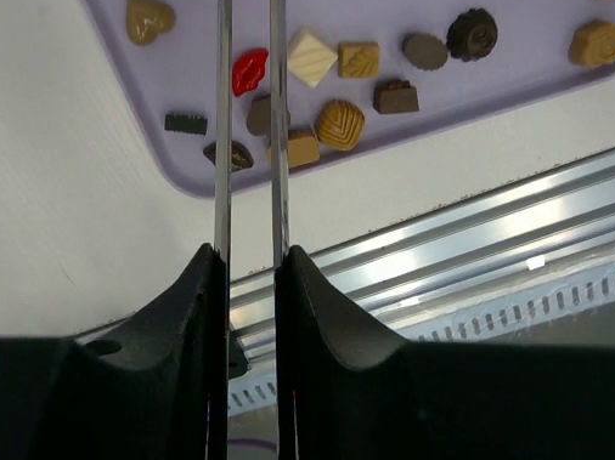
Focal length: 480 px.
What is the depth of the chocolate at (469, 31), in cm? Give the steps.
True span ≈ 2.8 cm
Edges: (461, 14), (482, 57)
Apparent span = √((482 - 461)² + (57 - 14)²) = 48 px
Distance from the camera = focal length × true span / apparent span = 480 × 2.8 / 48 = 28.0 cm
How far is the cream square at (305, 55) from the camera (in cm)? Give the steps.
True span ≈ 2.7 cm
Edges: (289, 42), (327, 72)
Apparent span = √((327 - 289)² + (72 - 42)²) = 48 px
Distance from the camera = focal length × true span / apparent span = 480 × 2.7 / 48 = 27.0 cm
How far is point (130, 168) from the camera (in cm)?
32.1
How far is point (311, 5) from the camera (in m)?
0.274
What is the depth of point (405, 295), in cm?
36.7
